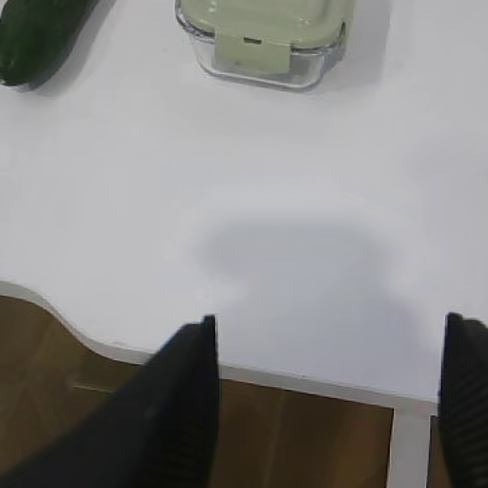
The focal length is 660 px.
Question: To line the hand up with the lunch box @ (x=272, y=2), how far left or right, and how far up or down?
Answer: 2.8 cm to the left; 3.0 cm up

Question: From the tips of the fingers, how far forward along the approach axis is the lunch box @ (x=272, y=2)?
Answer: 32.7 cm

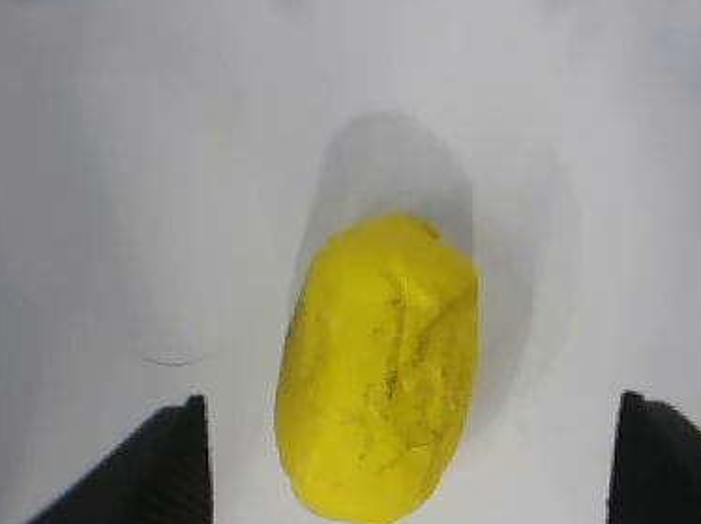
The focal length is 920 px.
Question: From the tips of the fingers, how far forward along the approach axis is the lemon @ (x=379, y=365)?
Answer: 6.4 cm

